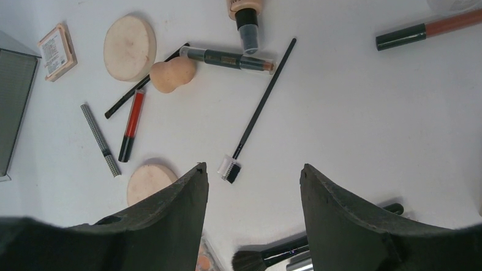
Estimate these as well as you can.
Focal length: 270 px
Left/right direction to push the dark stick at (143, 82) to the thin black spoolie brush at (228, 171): right.
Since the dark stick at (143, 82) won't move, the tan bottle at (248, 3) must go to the left in the image to meet it.
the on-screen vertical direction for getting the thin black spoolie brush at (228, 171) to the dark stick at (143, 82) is up
